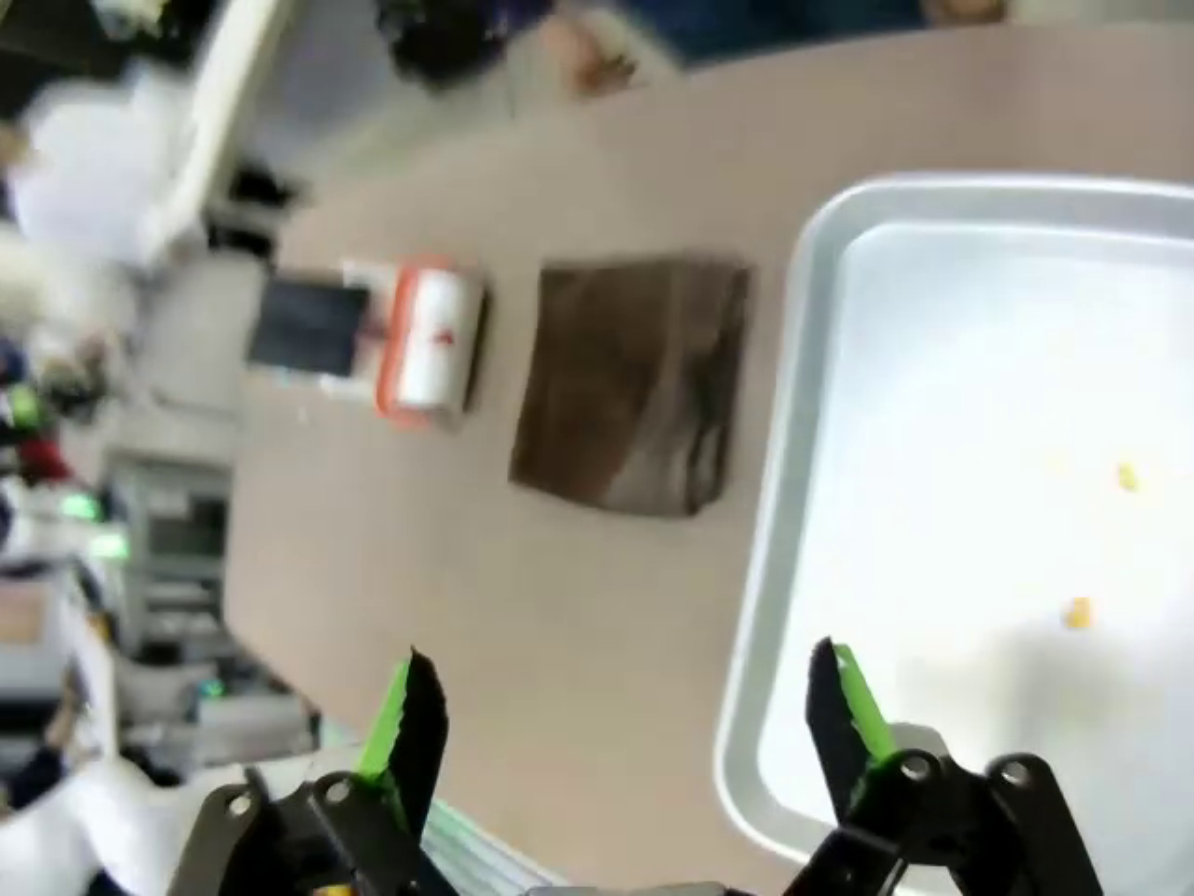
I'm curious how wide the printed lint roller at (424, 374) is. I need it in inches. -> 2.7 in
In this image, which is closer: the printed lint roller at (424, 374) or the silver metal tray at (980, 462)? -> The silver metal tray
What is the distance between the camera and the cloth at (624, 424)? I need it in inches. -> 16.5 in
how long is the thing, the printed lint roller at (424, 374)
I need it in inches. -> 5.0 in
